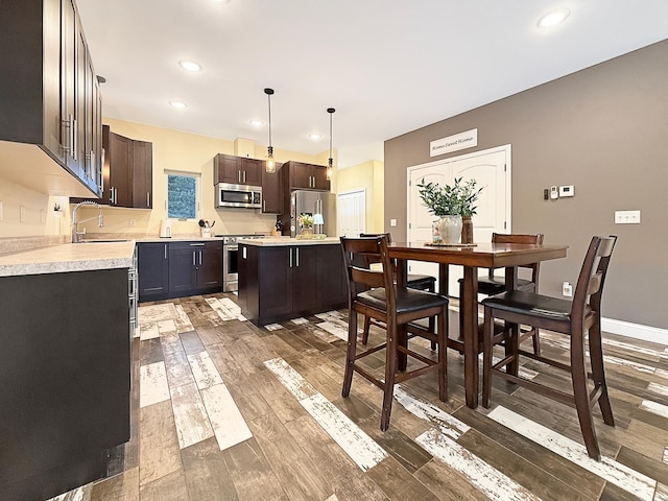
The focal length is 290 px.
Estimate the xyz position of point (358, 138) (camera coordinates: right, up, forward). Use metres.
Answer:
(0.46, 2.10, 5.46)

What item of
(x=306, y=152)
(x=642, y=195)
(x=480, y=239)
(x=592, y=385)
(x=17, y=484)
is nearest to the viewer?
(x=17, y=484)

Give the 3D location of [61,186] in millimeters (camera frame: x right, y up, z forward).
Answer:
(-1953, 459, 2092)

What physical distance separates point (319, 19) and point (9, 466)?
3.17m

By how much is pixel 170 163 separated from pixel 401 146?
3986mm

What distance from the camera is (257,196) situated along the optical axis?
5.39 metres

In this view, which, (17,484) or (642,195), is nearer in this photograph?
(17,484)

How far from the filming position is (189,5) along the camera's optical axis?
2252 millimetres

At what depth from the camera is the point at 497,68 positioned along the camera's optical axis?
10.3ft

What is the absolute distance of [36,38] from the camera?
1070 millimetres

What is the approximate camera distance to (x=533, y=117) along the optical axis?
3.55 m

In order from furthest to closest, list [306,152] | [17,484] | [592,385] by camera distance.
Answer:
[306,152], [592,385], [17,484]

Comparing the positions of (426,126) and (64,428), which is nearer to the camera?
(64,428)

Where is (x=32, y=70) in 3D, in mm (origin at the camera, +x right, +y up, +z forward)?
(-1093, 654, 1062)

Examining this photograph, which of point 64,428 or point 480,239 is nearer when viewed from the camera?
point 64,428

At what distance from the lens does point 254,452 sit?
1350 mm

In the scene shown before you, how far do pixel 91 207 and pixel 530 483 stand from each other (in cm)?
558

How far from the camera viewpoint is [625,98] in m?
2.87

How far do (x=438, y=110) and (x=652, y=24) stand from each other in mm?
2096

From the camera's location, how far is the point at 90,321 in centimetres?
117

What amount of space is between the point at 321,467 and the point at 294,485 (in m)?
0.14

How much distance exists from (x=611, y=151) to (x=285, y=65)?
3.46 metres

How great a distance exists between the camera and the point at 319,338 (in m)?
2.78
